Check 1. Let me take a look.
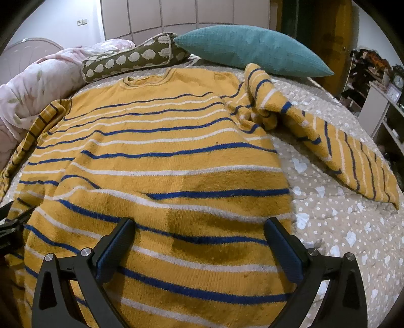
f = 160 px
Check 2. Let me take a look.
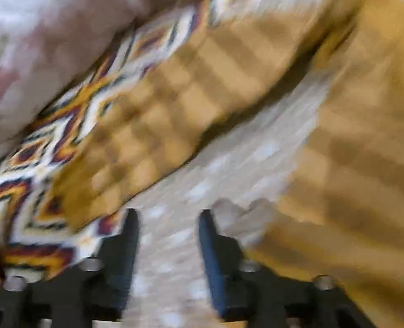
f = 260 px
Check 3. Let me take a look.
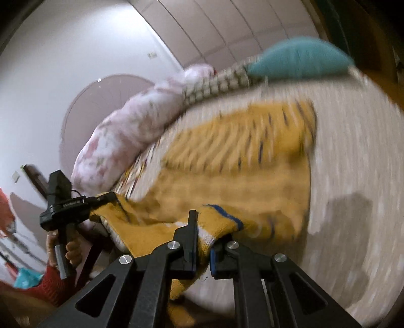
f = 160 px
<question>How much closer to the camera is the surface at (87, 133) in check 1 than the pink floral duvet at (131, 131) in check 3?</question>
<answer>486 mm</answer>
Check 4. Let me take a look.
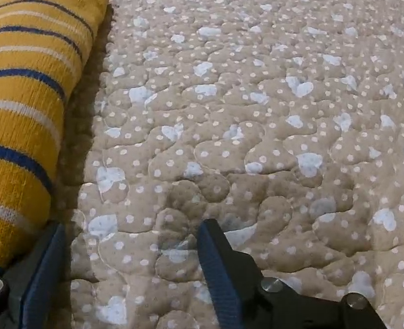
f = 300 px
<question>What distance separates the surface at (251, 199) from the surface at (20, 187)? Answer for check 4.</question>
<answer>94 mm</answer>
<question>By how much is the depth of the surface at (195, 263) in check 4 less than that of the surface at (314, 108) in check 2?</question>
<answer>88 mm</answer>
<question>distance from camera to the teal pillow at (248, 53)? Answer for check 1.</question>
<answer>308 mm</answer>
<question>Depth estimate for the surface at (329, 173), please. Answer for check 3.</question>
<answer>191 mm</answer>
